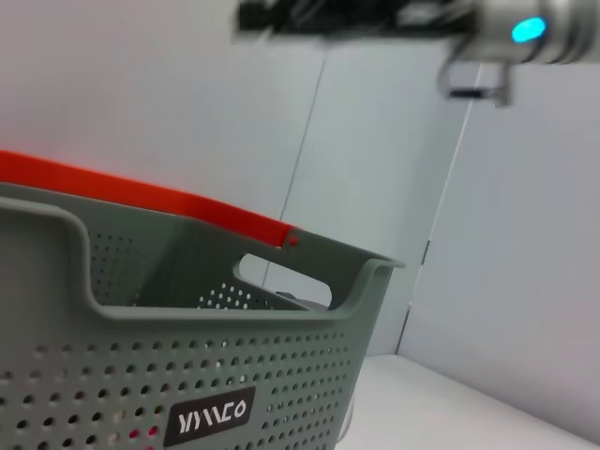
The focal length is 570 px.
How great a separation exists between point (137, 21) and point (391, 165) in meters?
0.450

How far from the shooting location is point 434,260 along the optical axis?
978 mm

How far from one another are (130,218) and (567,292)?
656 mm

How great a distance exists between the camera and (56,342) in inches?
8.54

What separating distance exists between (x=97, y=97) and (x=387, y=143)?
0.447 m

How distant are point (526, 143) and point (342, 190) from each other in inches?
13.69

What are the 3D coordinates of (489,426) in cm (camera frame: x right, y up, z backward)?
(25.4, -25.7, -75.0)

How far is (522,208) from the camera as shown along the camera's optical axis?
904 mm

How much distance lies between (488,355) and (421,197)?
273mm

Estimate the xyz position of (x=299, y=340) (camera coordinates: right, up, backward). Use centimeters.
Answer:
(0.3, -6.6, -33.3)

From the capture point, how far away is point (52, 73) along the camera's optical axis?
1.467ft

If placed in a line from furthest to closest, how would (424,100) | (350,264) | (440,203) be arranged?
(440,203) → (424,100) → (350,264)

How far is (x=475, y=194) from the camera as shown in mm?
948

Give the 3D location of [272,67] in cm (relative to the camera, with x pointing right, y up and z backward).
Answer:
(-2.3, 17.3, -61.1)

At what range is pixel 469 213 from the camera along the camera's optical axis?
95.1 cm

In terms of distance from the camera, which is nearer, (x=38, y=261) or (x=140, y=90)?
(x=38, y=261)

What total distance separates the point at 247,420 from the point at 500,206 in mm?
722

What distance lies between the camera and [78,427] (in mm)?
234

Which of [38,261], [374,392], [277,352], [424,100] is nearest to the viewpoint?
[38,261]

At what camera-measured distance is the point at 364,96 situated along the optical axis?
29.25 inches

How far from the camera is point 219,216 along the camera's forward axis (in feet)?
1.803

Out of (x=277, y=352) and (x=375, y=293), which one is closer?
(x=277, y=352)

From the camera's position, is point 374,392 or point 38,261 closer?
point 38,261
